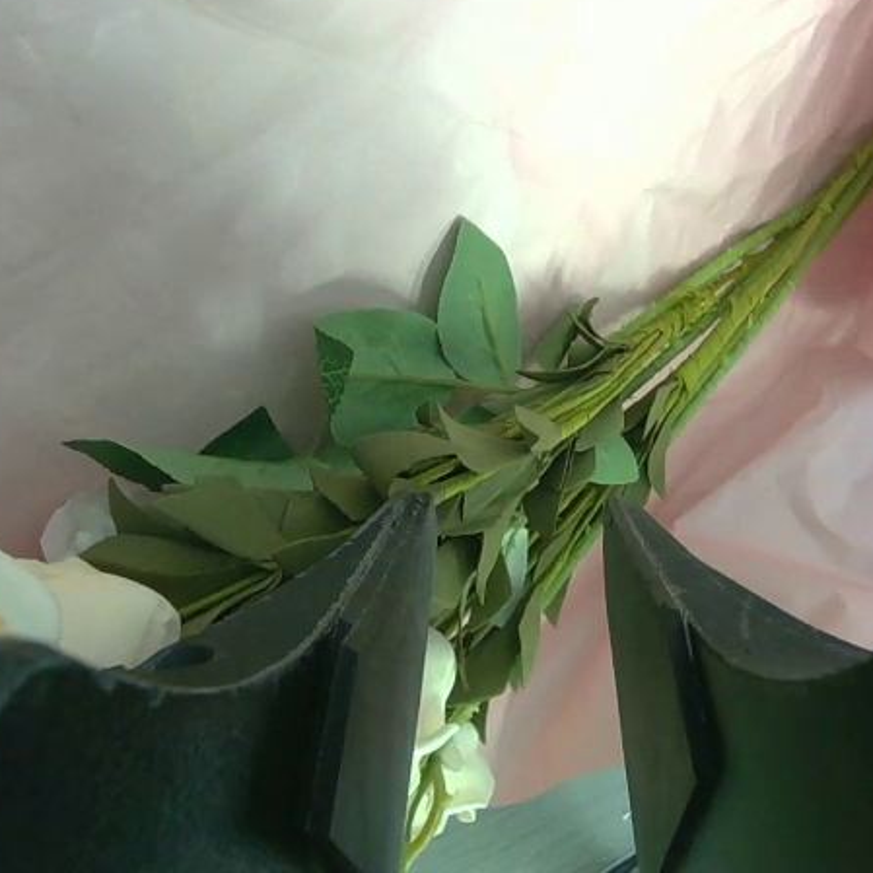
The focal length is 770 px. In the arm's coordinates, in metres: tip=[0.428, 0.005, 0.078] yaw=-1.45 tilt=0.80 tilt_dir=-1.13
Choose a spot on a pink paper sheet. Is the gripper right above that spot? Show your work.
Pink paper sheet: at (187, 144)
Going straight down, the gripper lands at: (455, 460)
Gap right in the image ≈ -0.024 m
Gap up in the image ≈ 0.062 m
Image right, in the arm's axes = (cos(yaw), sin(yaw)) = (cos(-1.45), sin(-1.45)) = (0.121, -0.993)
Image up, in the arm's axes = (-sin(yaw), cos(yaw)) = (0.993, 0.121)
Move = gap right · image right + gap up · image up = -0.024 · (0.121, -0.993) + 0.062 · (0.993, 0.121) = (0.059, 0.031) m
Target = tip + move = (0.428, 0.005) + (0.059, 0.031) = (0.487, 0.036) m
Distance to move = √(0.059² + 0.031²) = 0.067 m
Lined up (within 0.02 m)? 0.067 ≥ 0.02, so no
